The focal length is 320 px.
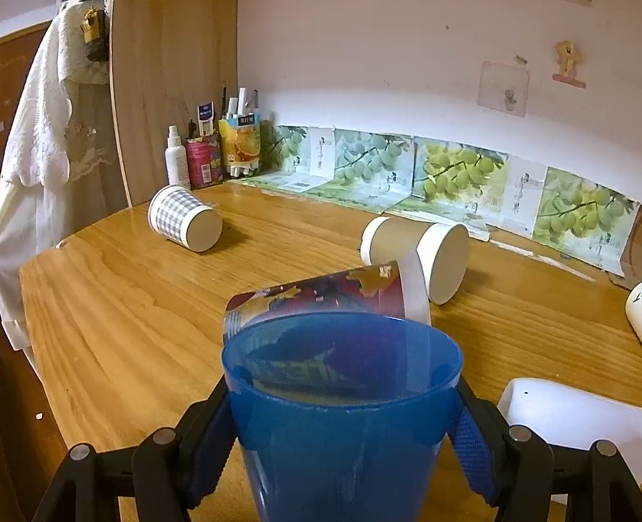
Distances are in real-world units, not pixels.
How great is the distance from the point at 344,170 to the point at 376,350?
502 millimetres

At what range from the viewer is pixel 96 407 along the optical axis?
0.173m

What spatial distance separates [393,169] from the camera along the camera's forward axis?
20.52 inches

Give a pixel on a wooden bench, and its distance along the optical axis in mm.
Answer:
[142, 314], 267 mm

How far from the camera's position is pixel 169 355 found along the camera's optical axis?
0.730ft

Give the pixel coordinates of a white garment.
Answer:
(48, 137)

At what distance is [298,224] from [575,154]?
0.405 meters

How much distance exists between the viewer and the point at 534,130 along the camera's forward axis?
1.156 ft

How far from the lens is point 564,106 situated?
307 mm

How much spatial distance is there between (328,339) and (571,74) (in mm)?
467

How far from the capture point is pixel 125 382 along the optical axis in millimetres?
196

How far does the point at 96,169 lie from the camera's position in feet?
1.692

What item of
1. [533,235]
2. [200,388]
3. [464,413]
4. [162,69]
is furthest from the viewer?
[162,69]

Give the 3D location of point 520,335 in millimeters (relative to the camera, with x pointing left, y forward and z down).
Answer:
(-168, 228, 60)

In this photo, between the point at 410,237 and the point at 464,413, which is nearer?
the point at 464,413

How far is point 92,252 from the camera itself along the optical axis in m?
0.389

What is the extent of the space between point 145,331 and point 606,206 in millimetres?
579

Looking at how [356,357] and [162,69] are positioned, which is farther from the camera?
[162,69]

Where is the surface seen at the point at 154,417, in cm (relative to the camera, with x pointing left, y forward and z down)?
(11.3, 17.3, 10.0)
